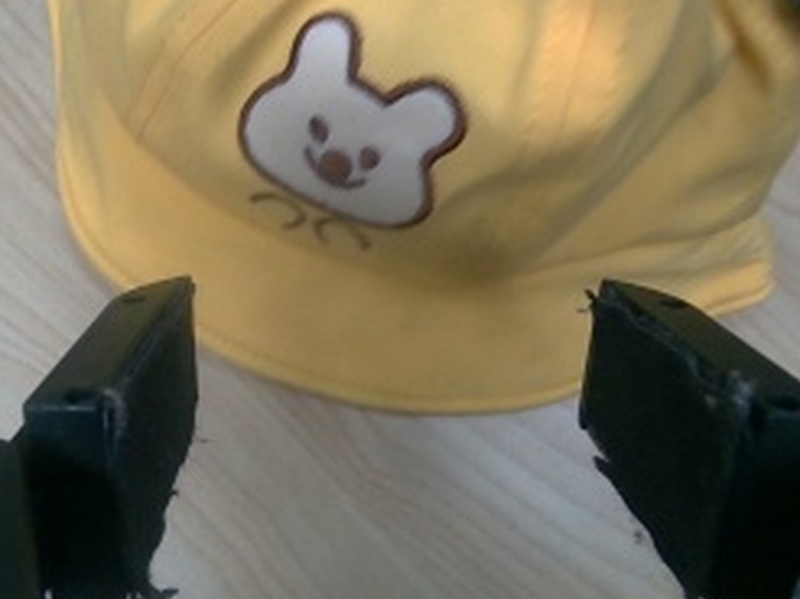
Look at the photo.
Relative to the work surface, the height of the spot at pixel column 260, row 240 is 26 mm.
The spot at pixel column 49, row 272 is 0 mm above the work surface.
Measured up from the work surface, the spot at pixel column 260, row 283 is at 19 mm.
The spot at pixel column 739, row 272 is 26 mm above the work surface.
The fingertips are 94 mm off the work surface.
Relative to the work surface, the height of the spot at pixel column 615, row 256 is 38 mm.
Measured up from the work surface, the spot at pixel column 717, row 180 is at 60 mm.
